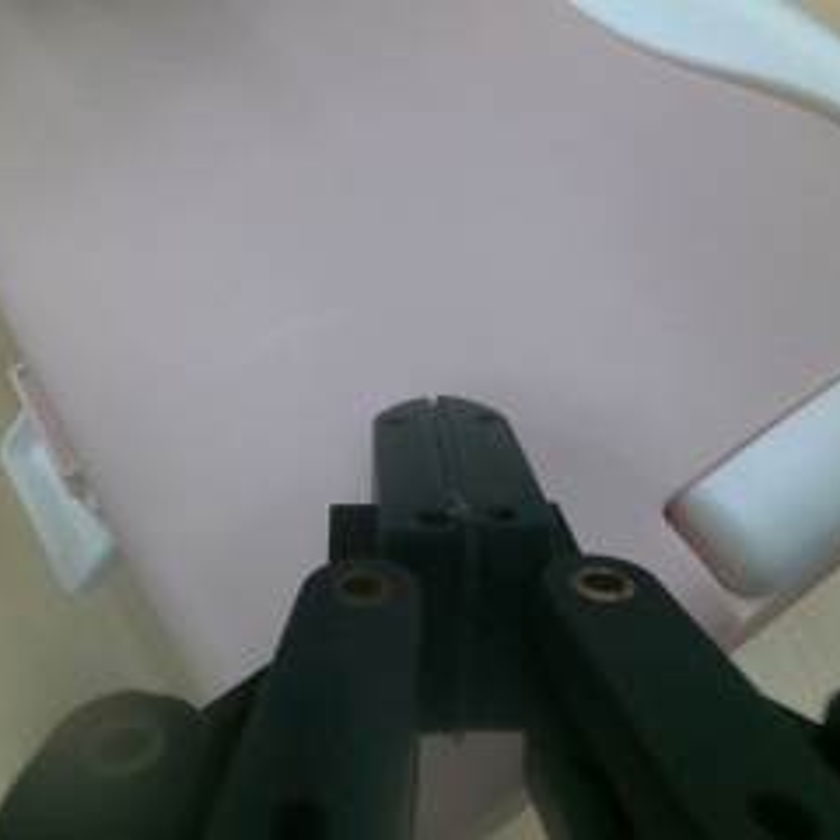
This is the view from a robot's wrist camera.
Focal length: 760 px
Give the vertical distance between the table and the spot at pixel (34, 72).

It's 15.4 cm up.

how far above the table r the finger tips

I'd estimate 15.7 cm.

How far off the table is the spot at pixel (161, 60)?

It's 14.9 cm up.

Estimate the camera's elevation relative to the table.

It's 26.4 cm up.

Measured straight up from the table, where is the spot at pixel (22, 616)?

It's 0.0 cm up.

